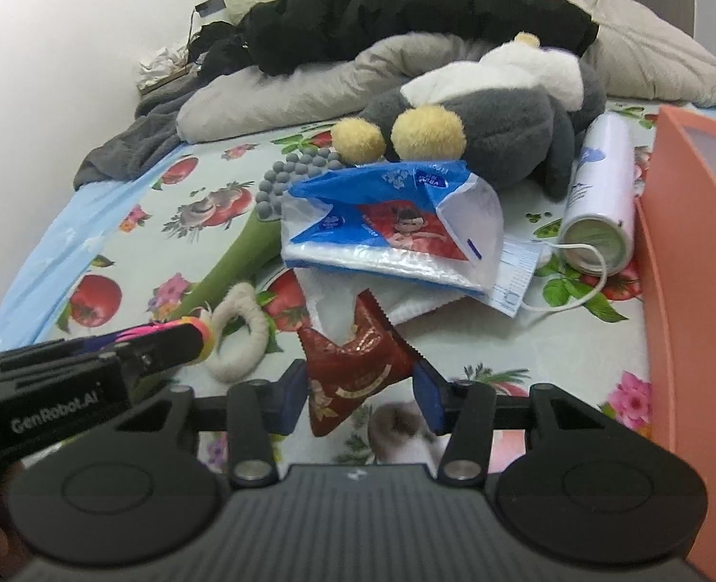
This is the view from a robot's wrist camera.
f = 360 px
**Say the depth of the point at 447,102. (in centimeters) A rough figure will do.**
23 centimeters

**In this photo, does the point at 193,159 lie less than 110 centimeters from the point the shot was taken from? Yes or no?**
yes

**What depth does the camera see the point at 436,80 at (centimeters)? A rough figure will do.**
27 centimeters

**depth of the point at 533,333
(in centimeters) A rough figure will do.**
22 centimeters

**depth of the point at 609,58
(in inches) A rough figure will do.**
14 inches

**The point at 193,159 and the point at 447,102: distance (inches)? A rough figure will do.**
17 inches

